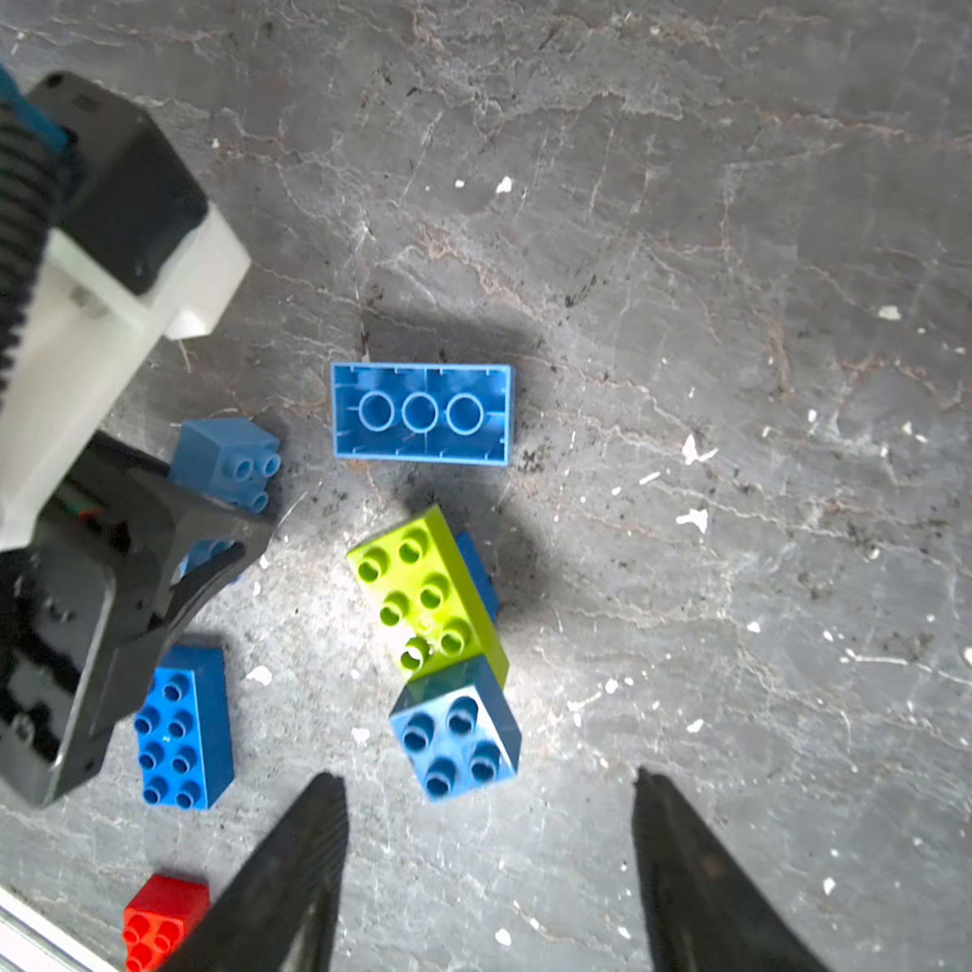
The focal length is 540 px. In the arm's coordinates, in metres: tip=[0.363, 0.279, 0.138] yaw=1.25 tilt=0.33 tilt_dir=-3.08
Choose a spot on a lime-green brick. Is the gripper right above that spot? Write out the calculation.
Lime-green brick: pixel (420, 589)
Where the gripper would land: (543, 570)
Error right in the image: about -0.039 m
Error up in the image: about 0.004 m
Image right, in the arm's axes = (cos(yaw), sin(yaw)) = (cos(1.25), sin(1.25)) = (0.315, 0.949)
Image up, in the arm's axes = (-sin(yaw), cos(yaw)) = (-0.949, 0.315)
Move = error right * image right + error up * image up = -0.039 * (0.315, 0.949) + 0.004 * (-0.949, 0.315) = (-0.016, -0.036) m
Goal = tip + move = (0.363, 0.279) + (-0.016, -0.036) = (0.347, 0.243) m
Length of the move = sqrt((-0.016)^2 + (-0.036)^2) = 0.039 m
Lined up (within 0.02 m)? 0.039 >= 0.02, so no
